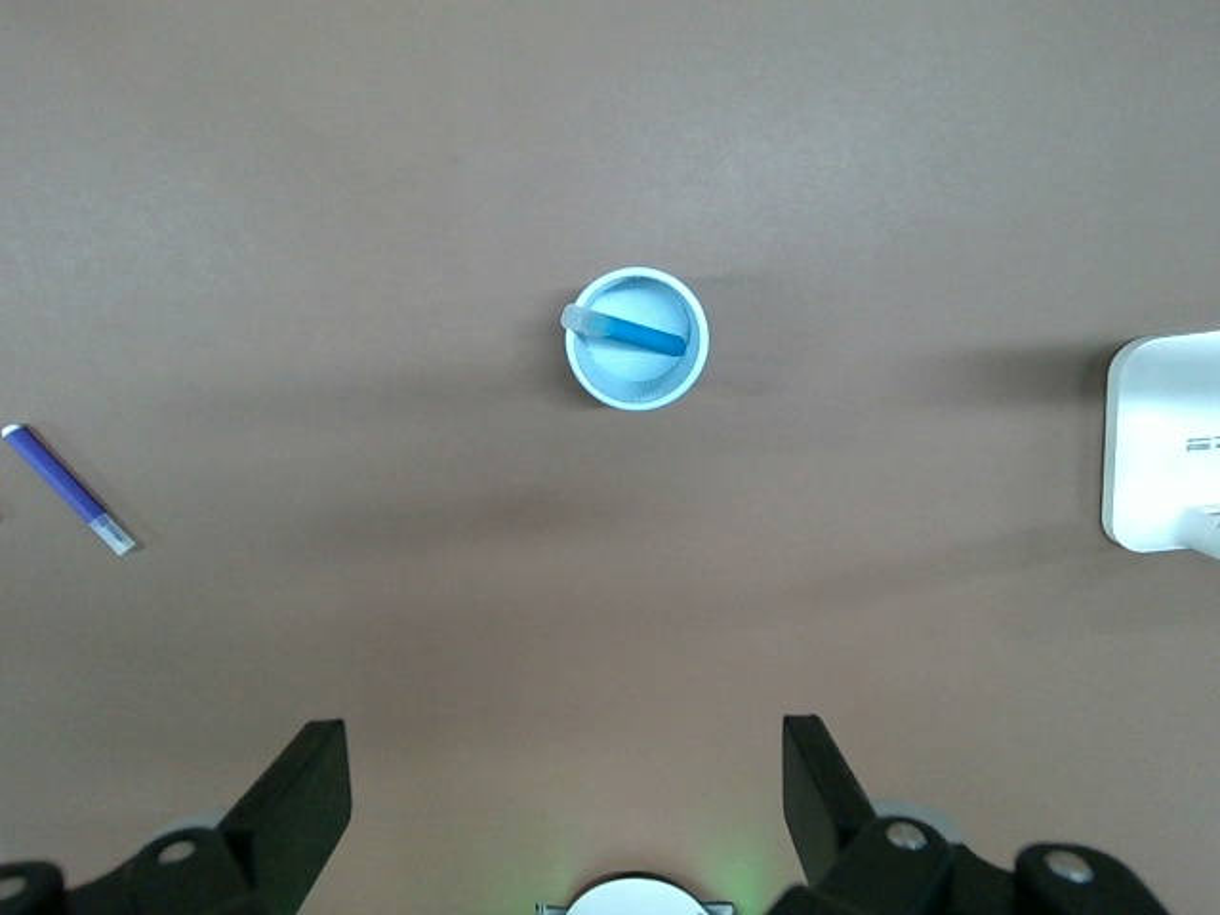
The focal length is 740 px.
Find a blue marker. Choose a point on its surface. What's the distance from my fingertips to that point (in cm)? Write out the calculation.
Where the fingertips would meet: pixel (565, 729), depth ~ 16.4 cm
Blue marker: pixel (20, 437), depth ~ 58.4 cm
Ahead = object depth - fingertip depth = 58.4 - 16.4 = 42.0 cm
Right of the fingertips ~ -46.4 cm
Down from the fingertips ~ -7.8 cm
Straight-line distance = sqrt(ahead**2 + right**2 + down**2) = sqrt(42.0**2 + (-46.4)**2 + (-7.8)**2) = 63.1 cm
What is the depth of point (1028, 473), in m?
0.577
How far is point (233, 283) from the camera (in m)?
0.559
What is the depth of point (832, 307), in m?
0.550
